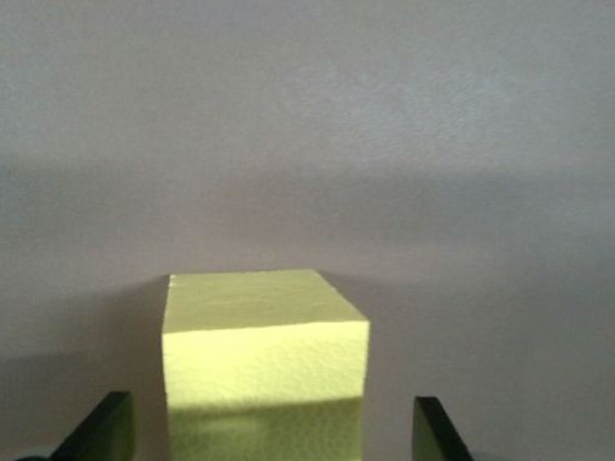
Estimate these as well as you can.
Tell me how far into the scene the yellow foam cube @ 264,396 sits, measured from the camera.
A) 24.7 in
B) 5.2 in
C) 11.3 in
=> B
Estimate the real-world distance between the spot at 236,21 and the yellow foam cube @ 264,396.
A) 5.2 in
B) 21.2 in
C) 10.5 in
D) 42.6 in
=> A
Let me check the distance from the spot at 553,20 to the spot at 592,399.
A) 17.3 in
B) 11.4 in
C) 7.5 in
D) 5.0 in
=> C
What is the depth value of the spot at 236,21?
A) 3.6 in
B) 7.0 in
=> B
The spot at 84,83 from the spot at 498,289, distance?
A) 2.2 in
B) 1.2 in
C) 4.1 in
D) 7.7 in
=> D
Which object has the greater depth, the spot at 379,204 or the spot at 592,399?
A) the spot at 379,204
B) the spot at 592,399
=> B
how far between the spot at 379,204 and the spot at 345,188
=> 0.7 in
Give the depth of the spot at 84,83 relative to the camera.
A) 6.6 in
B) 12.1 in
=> A
